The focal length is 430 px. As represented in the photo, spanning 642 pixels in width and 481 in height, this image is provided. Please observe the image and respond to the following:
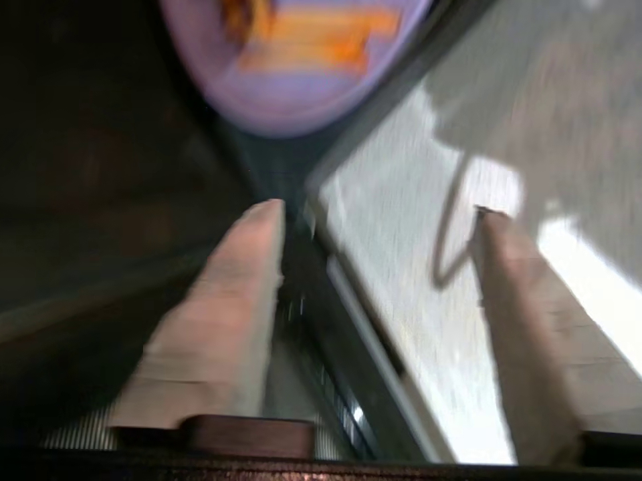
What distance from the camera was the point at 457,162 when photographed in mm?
249

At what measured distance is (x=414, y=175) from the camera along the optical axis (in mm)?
271

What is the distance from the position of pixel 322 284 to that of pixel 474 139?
0.17 meters

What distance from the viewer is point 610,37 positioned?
0.18 m

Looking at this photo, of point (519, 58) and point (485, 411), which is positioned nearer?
point (519, 58)

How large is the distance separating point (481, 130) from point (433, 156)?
3.3 cm

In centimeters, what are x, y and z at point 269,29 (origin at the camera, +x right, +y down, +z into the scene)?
(-2.5, -10.3, 20.9)

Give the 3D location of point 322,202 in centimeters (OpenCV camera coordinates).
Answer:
(0.1, -2.9, 32.8)

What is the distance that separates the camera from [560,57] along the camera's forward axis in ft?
0.65

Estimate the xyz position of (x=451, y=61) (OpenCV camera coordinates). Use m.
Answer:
(0.072, -0.099, 0.234)

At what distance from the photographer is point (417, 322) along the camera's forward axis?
30.4 centimetres

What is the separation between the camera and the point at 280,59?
0.700 ft

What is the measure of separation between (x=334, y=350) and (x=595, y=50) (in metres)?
0.27

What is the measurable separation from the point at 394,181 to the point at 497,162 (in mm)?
69

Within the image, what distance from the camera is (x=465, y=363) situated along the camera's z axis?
11.30 inches

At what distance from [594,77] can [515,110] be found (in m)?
0.04

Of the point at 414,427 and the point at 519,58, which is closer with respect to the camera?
the point at 519,58

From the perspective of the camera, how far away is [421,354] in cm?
30.9

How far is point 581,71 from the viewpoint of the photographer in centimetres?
19.5

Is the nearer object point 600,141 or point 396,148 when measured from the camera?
point 600,141

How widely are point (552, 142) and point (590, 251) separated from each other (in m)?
0.06
